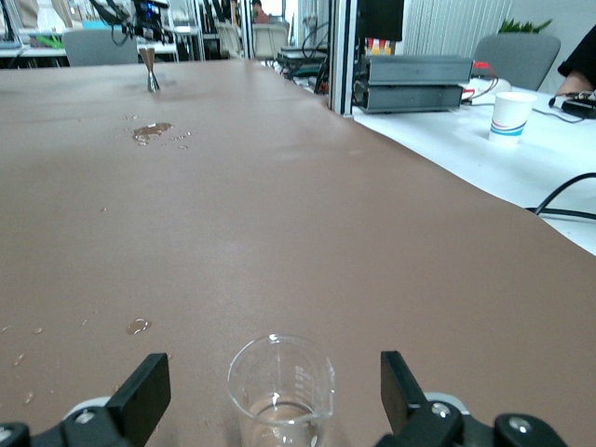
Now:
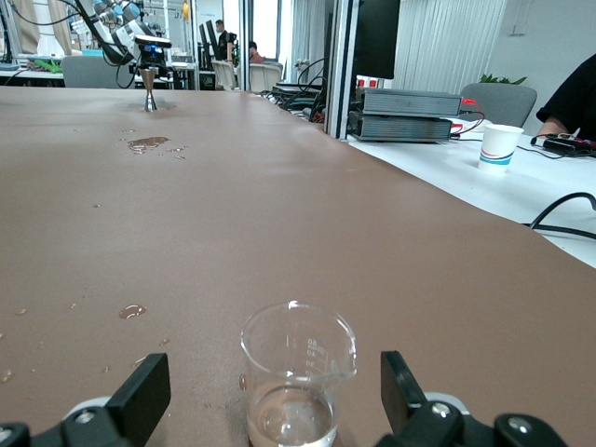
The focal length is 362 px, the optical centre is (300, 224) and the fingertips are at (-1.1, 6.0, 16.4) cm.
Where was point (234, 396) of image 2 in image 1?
[232, 413]
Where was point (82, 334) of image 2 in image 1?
[93, 352]
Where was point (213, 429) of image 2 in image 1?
[213, 446]
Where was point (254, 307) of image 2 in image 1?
[255, 316]
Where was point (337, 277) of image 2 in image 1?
[337, 279]
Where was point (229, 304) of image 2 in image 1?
[230, 315]
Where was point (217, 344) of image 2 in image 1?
[218, 358]
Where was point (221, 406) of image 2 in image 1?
[220, 423]
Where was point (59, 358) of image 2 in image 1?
[73, 377]
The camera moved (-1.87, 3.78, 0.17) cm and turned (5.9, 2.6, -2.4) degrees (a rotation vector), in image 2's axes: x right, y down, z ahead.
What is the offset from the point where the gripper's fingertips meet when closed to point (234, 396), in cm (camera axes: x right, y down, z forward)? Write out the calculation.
Match in image 1: (232, 413)
Lens distortion: small
With the camera's turn undone = (232, 413) rotated by (-5.9, -2.6, 2.4) degrees = (201, 462)
Disparity in y = 462 - 396 = 66 px
Pixels from centre = 462 - 224 = 238 px
Depth = (focal length * move down - pixels from centre * move ahead) / disparity = (362 * 3.78 - 238 * 0.17) / 66 = (1368.36 - 40.46) / 66 = 1327.9 / 66 = 20.1 cm
Right of the camera = (x - centre x) * depth / focal length = (234 - 300) * 20.1 / 362 = -3.7 cm
Down from the camera = (y - centre y) * depth / focal length = (396 - 224) * 20.1 / 362 = 9.6 cm
Offset = (right, down, depth) - fingertips = (-3.7, 9.6, 20.1) - (-1.1, 6.0, 16.4) = (-2.6, 3.6, 3.7) cm
Would closing now pinch that exact spot? no
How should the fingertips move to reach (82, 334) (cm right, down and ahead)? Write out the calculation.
Match in image 1: (93, 352)
Lens distortion: small
With the camera's turn undone = (93, 352) rotated by (-5.9, -2.6, 2.4) degrees = (55, 390)
Disparity in y = 390 - 334 = 56 px
Pixels from centre = 390 - 224 = 166 px
Depth = (focal length * move down - pixels from centre * move ahead) / disparity = (362 * 3.78 - 166 * 0.17) / 56 = (1368.36 - 28.22) / 56 = 1340.14 / 56 = 23.9 cm
Right of the camera ~ -14.6 cm
Down from the camera ~ 7.4 cm
Offset = (right, down, depth) - fingertips = (-14.6, 7.4, 23.9) - (-1.1, 6.0, 16.4) = (-13.5, 1.4, 7.5) cm
Would closing now pinch that exact spot? no
